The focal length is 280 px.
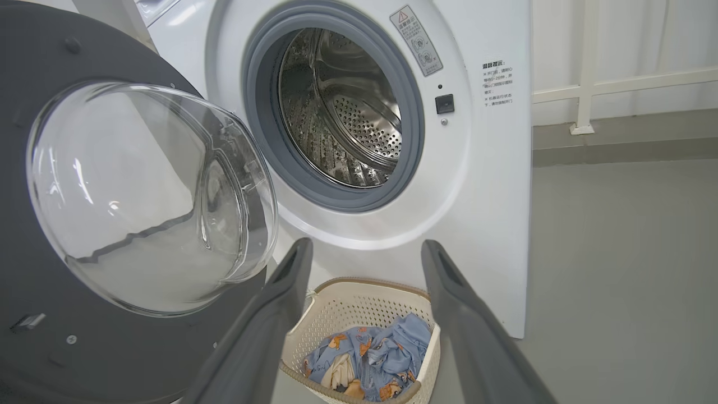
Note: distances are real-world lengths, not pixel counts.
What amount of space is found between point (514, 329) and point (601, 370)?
0.14m

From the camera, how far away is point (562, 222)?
72.7 cm

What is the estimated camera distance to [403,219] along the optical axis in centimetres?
47.2

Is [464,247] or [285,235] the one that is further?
[285,235]

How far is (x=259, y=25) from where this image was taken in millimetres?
389

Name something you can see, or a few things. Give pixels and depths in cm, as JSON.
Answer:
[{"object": "basket", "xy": [364, 284], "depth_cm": 58.1}]

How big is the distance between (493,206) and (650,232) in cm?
57.6

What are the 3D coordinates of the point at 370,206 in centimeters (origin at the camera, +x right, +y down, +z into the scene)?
(2.7, 0.8, 49.0)

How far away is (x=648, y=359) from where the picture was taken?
41.1 centimetres

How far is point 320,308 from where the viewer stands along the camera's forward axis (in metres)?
0.59

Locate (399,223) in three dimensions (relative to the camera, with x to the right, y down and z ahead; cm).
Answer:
(7.6, 3.7, 48.1)

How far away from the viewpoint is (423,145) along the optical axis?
1.248 feet

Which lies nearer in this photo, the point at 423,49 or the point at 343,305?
the point at 423,49

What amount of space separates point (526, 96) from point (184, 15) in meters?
0.49

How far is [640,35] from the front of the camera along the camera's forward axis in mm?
722

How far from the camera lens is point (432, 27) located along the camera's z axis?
296 mm

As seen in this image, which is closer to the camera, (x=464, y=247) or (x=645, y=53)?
(x=464, y=247)

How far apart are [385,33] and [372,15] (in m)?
0.03
